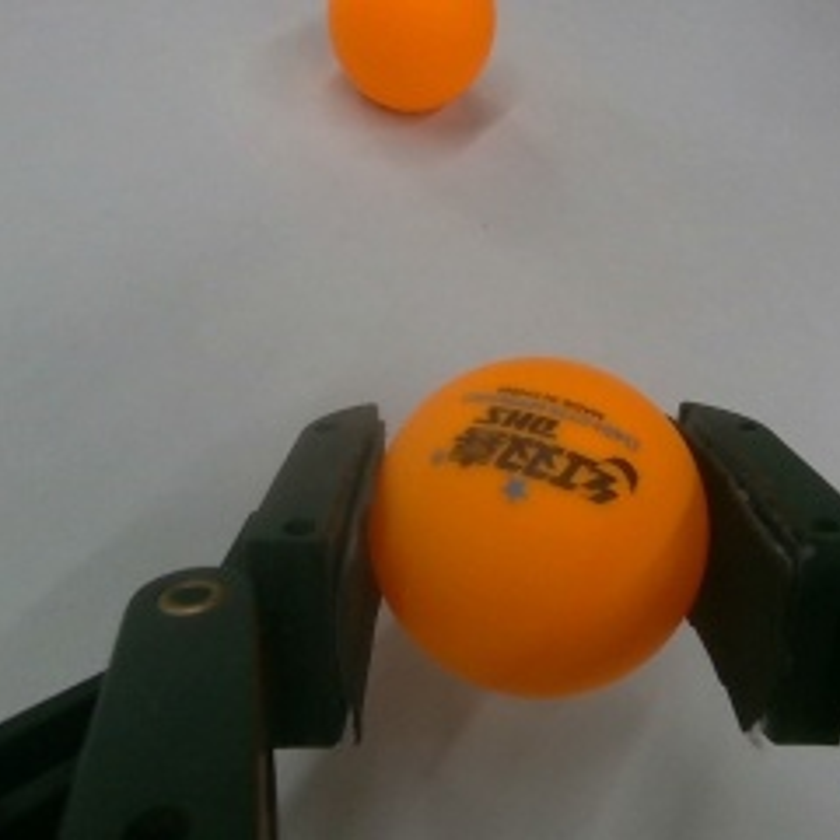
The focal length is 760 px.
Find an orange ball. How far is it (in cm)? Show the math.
Pixel: (411, 43)
Endpoints: (337, 56), (484, 56)
Size in pixels = 484 - 337 = 147 px
Real size ≈ 3.4 cm
Depth = focal length · real size / size in pixels = 760 · 3.4 / 147 = 17.6 cm
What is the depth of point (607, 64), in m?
0.220
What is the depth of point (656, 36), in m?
0.233
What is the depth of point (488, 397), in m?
0.085
